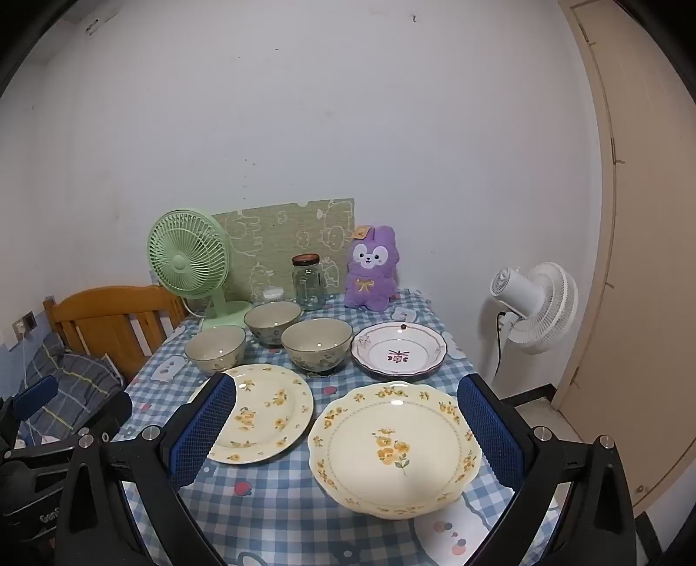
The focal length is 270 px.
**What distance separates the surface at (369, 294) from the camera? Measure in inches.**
Somewhere near 26.5 inches.

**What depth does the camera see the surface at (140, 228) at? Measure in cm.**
It's 65.8 centimetres away.

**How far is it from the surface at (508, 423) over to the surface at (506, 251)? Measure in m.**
It comes to 0.891 metres.

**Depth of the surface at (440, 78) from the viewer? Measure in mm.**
Estimated at 550 millimetres.

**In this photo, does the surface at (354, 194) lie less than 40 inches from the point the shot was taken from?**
yes

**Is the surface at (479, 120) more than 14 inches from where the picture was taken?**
yes

